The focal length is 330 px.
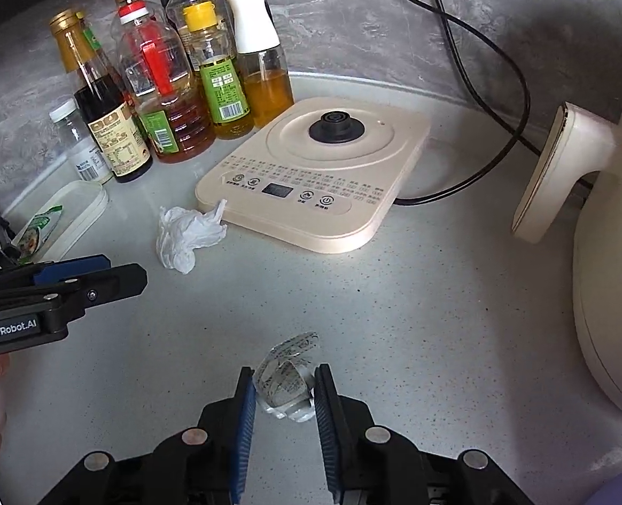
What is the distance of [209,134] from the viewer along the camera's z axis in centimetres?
38.9

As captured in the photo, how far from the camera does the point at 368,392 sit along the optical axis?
0.177 m

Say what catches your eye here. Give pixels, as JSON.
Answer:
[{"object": "small clear plastic wrapper", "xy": [288, 378]}]

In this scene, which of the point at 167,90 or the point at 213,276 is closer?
the point at 213,276

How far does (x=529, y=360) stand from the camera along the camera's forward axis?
17.2 centimetres

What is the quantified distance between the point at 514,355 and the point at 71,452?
0.317 meters

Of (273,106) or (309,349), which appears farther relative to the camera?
(273,106)

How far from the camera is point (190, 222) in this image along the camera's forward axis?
0.803 feet

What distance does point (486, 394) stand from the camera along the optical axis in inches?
6.47

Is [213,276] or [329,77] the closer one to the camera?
[213,276]

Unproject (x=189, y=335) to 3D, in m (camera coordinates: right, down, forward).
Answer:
(-0.086, 0.058, 0.217)

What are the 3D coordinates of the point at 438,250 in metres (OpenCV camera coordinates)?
(0.098, -0.003, 0.240)

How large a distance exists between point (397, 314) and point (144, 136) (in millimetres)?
380

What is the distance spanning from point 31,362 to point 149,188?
0.239 metres

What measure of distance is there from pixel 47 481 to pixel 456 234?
379 millimetres

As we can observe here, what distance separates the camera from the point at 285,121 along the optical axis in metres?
0.350

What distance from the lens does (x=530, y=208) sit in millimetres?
189

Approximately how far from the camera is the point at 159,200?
13.10 inches
